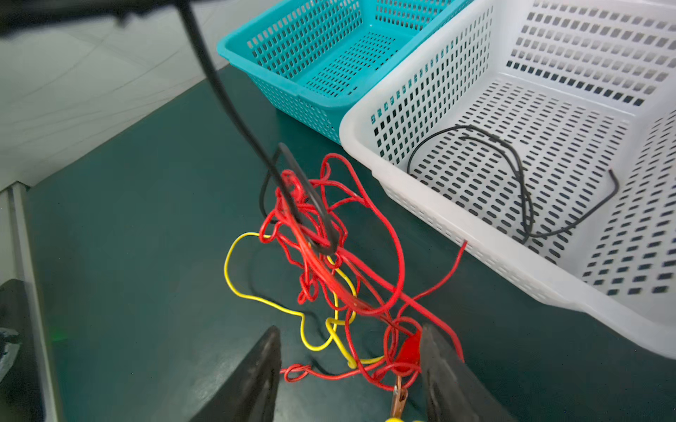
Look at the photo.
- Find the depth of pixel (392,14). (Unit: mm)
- Estimated at 472 mm.
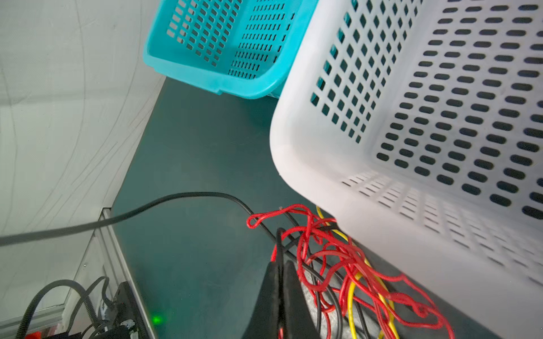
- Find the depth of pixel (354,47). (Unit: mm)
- Estimated at 133 mm.
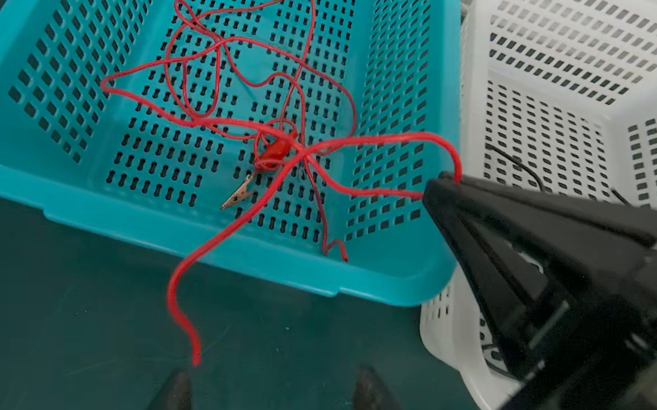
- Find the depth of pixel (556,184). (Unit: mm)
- Estimated at 391 mm.
